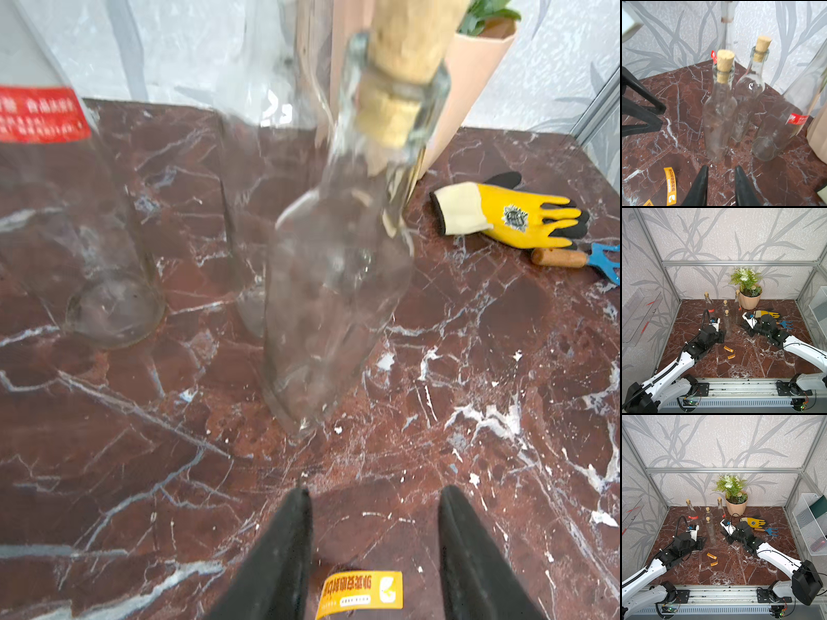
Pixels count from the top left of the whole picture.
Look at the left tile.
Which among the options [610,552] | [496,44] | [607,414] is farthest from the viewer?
[607,414]

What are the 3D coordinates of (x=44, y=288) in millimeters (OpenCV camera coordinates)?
(-157, -12, 246)

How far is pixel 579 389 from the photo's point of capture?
0.341 metres

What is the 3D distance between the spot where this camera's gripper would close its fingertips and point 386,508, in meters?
0.207

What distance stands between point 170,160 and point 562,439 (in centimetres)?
50.6

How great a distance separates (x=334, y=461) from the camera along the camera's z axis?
0.933 feet

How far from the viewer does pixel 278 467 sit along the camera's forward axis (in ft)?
0.916

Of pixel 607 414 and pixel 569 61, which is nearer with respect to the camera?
pixel 607 414

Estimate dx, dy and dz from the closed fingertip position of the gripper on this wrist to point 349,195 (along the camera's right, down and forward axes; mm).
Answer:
(-5, -85, 19)

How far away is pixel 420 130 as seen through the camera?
0.309 ft

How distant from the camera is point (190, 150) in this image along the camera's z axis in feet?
1.441

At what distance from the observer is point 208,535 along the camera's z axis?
0.836ft

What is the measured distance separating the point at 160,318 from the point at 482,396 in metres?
0.306

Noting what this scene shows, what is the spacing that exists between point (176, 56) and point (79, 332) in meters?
0.345

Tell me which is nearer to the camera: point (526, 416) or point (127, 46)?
point (526, 416)

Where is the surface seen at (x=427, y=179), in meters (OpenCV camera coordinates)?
(0.173, -0.178, 0.483)

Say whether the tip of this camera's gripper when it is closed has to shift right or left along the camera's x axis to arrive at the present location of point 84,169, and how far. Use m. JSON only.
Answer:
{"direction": "left", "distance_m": 0.129}

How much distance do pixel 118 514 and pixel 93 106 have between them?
1.350 feet

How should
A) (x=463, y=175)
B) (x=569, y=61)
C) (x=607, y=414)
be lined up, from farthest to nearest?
(x=569, y=61) > (x=463, y=175) > (x=607, y=414)

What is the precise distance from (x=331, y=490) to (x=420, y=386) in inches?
4.74

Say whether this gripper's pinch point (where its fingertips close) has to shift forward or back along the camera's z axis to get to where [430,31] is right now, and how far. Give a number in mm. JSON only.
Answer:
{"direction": "back", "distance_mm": 18}

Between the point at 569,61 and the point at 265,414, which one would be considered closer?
the point at 265,414

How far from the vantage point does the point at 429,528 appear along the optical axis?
0.265m

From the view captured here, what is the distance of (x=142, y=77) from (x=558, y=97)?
0.697 metres

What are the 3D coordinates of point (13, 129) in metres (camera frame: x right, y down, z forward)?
(-0.119, -0.069, 0.168)

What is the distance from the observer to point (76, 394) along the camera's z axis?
11.54 inches

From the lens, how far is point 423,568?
0.252 metres
